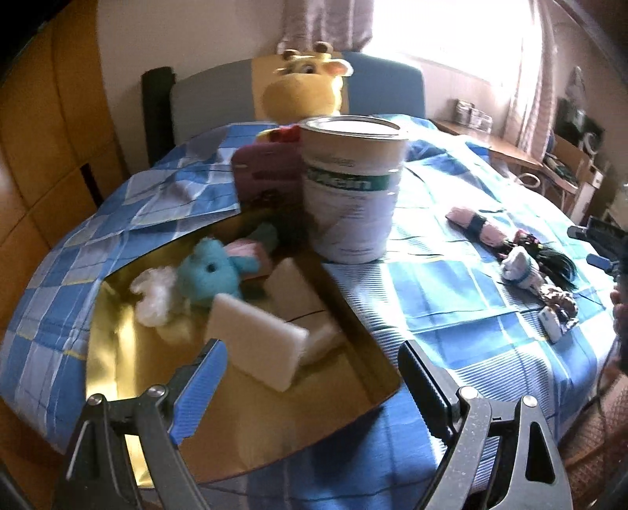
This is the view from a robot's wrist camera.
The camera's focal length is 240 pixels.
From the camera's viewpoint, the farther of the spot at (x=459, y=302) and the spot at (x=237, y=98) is the spot at (x=237, y=98).
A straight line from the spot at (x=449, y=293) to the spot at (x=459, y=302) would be 1.7cm long.
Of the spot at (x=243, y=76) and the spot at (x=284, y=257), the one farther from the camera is the spot at (x=243, y=76).
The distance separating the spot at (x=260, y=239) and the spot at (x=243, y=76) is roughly 87.7cm.
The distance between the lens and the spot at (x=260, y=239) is 30.2cm.
